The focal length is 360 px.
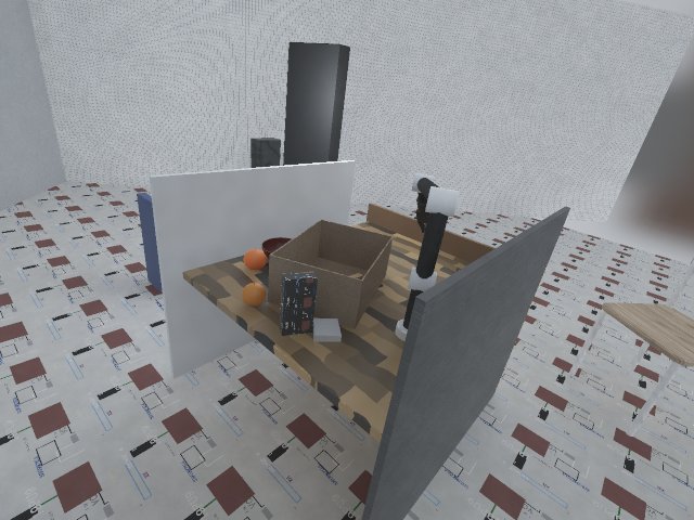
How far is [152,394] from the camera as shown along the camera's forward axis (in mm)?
1521

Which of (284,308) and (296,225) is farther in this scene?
(296,225)

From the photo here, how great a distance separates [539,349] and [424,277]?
1604 millimetres

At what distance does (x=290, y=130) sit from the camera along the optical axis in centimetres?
236.1

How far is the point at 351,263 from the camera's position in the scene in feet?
4.78

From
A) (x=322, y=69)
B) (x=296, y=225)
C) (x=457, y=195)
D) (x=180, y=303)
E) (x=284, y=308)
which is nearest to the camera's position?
(x=457, y=195)

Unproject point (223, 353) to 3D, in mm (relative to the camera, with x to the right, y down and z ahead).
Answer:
(-615, 469, 1783)

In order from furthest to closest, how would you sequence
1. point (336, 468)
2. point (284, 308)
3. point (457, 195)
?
point (336, 468) → point (284, 308) → point (457, 195)

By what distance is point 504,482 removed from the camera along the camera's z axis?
4.468 feet

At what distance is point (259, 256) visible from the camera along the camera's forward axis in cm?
130.6

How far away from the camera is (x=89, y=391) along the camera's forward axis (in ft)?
4.91

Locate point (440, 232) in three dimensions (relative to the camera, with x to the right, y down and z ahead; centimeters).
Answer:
(23.8, -7.0, 90.7)

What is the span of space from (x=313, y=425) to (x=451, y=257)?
38.03 inches

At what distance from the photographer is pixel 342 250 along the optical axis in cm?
145.1

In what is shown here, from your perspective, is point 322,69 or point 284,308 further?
point 322,69

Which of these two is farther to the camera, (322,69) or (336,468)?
(322,69)

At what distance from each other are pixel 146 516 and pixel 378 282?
105.1cm

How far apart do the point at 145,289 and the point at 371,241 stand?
159.5 centimetres

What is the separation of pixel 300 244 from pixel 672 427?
2.00 meters

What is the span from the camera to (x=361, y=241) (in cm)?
140.5

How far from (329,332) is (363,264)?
47.7cm

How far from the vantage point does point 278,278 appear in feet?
3.64

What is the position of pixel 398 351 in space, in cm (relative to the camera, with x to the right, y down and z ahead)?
(14.7, 26.1, 101.7)
